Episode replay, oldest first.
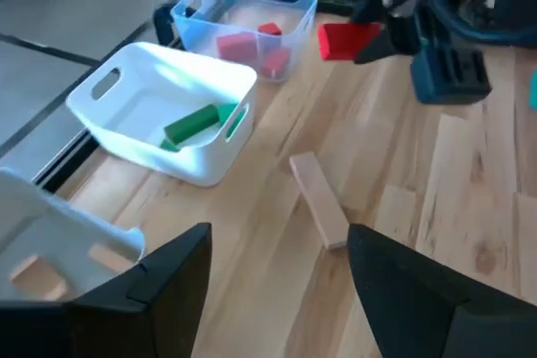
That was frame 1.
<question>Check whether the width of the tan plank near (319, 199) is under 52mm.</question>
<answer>Yep.</answer>
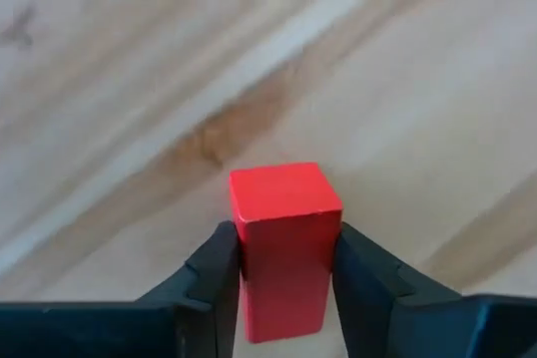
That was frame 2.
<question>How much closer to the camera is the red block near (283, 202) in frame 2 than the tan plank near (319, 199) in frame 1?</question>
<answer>264mm.</answer>
